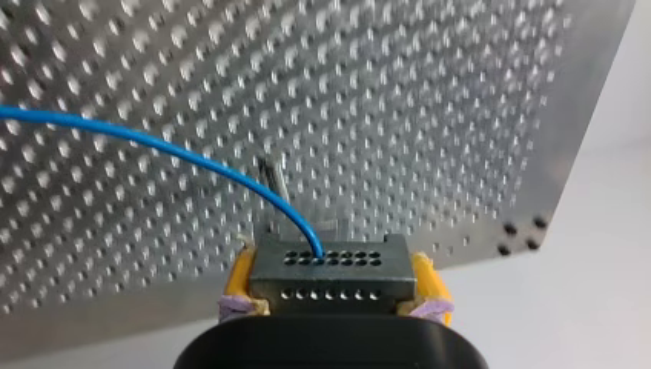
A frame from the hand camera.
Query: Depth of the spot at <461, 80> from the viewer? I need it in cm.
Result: The camera sees the spot at <461, 80> at a depth of 31.4 centimeters.
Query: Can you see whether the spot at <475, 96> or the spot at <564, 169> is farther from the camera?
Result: From the camera's viewpoint, the farther of the spot at <475, 96> and the spot at <564, 169> is the spot at <564, 169>.
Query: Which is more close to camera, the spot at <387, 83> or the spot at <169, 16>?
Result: Between the spot at <387, 83> and the spot at <169, 16>, the lens is nearest to the spot at <169, 16>.
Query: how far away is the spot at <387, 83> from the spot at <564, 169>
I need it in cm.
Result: The real-world distance between the spot at <564, 169> and the spot at <387, 83> is approximately 19.5 centimeters.
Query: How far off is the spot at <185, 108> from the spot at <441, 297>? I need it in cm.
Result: The spot at <185, 108> lies at a distance from the spot at <441, 297> of about 21.7 centimeters.
